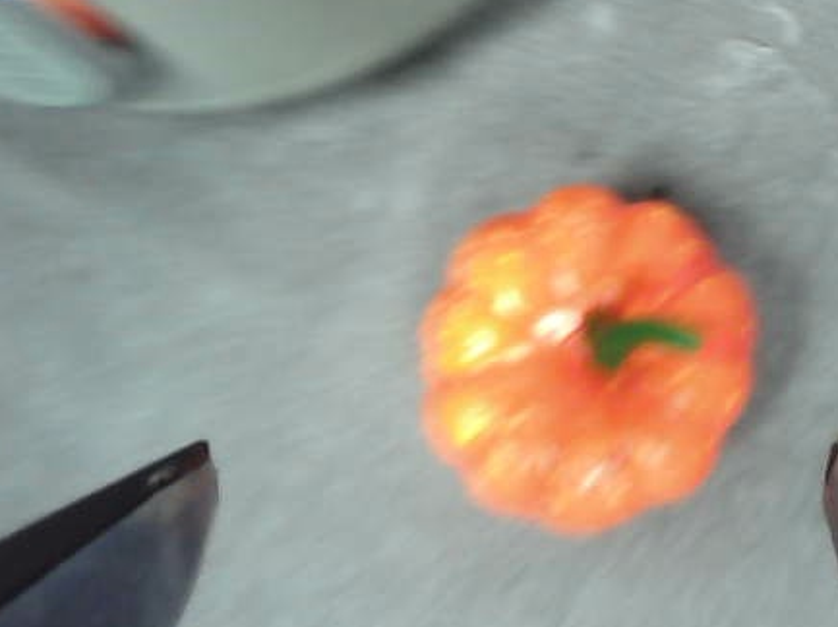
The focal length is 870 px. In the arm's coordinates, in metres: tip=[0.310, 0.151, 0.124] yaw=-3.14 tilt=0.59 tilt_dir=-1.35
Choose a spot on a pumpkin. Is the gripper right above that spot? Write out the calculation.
Pumpkin: pixel (587, 355)
Where the gripper would land: (560, 468)
Offset right in the picture ≈ 0.006 m
Offset up in the picture ≈ 0.025 m
Picture right, in the arm's axes = (cos(yaw), sin(yaw)) = (cos(-3.14), sin(-3.14)) = (-1.000, -0.002)
Picture up, in the arm's axes = (-sin(yaw), cos(yaw)) = (0.002, -1.000)
Move = offset right * picture right + offset up * picture up = 0.006 * (-1.000, -0.002) + 0.025 * (0.002, -1.000) = (-0.006, -0.025) m
Target = tip + move = (0.310, 0.151) + (-0.006, -0.025) = (0.304, 0.126) m
Length of the move = sqrt((-0.006)^2 + (-0.025)^2) = 0.026 m
Lined up (within 0.02 m)? 0.026 >= 0.02, so no
